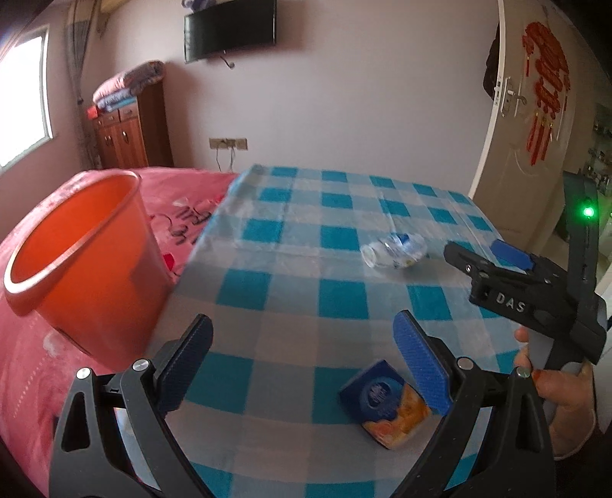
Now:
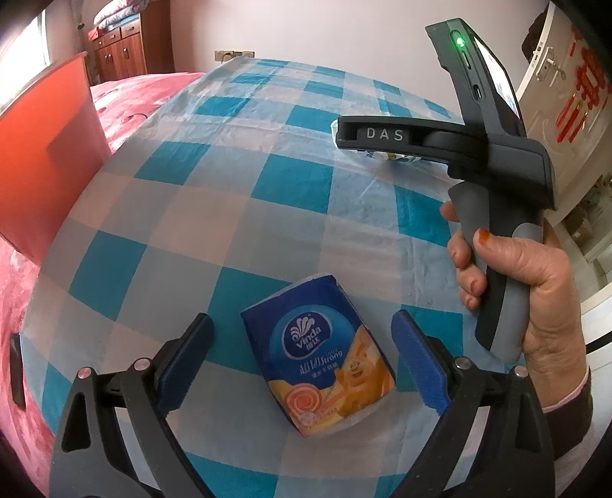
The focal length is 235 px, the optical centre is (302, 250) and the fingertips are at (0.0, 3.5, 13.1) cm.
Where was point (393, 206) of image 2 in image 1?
[408, 302]
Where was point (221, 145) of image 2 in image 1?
[280, 274]
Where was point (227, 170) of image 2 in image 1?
[293, 296]
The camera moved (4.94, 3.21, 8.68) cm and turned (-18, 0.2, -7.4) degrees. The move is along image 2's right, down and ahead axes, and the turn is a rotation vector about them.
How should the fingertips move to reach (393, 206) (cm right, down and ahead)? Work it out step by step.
Match in image 1: (408, 302)
Lens distortion: too large to triangulate
Depth ≈ 18.1 cm
Right of the camera ≈ 7.5 cm
Down from the camera ≈ -3.6 cm
Offset = (right, down, depth) − fingertips = (7.5, -3.6, 18.1) − (0.0, 3.5, 13.1) = (7.5, -7.1, 5.0) cm
Between the fingers? no
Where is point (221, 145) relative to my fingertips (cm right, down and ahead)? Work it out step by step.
Match in image 1: (280, 274)
Lens distortion: too large to triangulate
Depth ≈ 19.0 cm
Right of the camera ≈ -7.4 cm
Down from the camera ≈ -9.5 cm
Offset = (right, down, depth) − fingertips = (-7.4, -9.5, 19.0) − (0.0, 3.5, 13.1) = (-7.4, -13.0, 5.9) cm
Between the fingers? no
